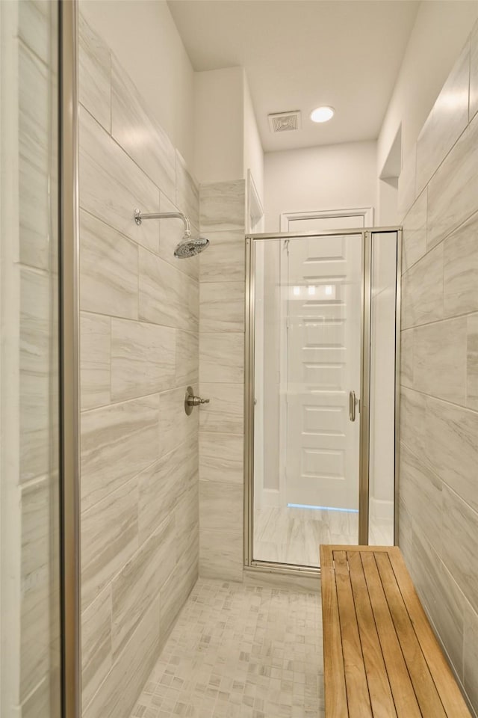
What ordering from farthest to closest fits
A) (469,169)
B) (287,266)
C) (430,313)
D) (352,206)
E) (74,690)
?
(352,206)
(287,266)
(430,313)
(469,169)
(74,690)

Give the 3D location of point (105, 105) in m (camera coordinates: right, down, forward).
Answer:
(-0.38, -0.72, 1.13)

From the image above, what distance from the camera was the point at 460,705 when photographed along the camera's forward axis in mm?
868

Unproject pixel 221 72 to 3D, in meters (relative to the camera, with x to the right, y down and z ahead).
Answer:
(-0.09, -1.49, 2.08)

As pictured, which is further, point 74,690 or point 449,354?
point 449,354

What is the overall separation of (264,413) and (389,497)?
72 cm

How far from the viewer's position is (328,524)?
6.56 ft

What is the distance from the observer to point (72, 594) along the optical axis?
0.71m

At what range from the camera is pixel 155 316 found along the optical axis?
1495 mm

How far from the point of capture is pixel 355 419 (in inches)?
76.8

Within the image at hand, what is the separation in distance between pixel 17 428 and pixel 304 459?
160 centimetres

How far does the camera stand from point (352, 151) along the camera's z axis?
2852mm

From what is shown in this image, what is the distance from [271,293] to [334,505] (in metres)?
1.11

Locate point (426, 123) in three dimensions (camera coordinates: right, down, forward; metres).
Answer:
(0.70, -0.88, 1.48)

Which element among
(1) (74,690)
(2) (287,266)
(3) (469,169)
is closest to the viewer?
(1) (74,690)

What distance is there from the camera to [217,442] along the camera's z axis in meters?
2.07

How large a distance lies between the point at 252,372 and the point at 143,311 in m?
0.81

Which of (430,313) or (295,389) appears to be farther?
(295,389)

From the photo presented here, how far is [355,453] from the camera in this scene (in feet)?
6.44

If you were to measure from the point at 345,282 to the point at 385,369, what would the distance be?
463 millimetres

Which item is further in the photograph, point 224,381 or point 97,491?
point 224,381

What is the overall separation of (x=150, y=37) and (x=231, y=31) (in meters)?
0.54

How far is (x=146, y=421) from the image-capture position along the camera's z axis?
4.62ft
